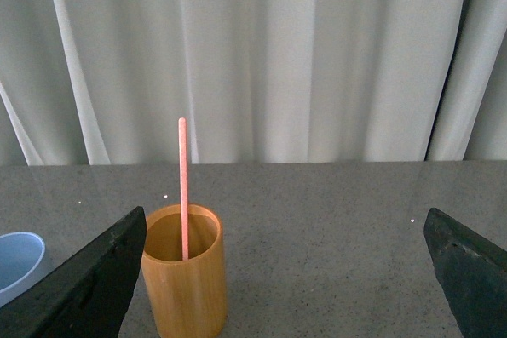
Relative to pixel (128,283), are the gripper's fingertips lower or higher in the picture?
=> Higher.
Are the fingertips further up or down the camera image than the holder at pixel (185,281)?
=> Up.
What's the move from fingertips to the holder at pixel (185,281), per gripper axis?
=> 0.066 meters to the left, 0.184 meters down and 0.118 meters forward.
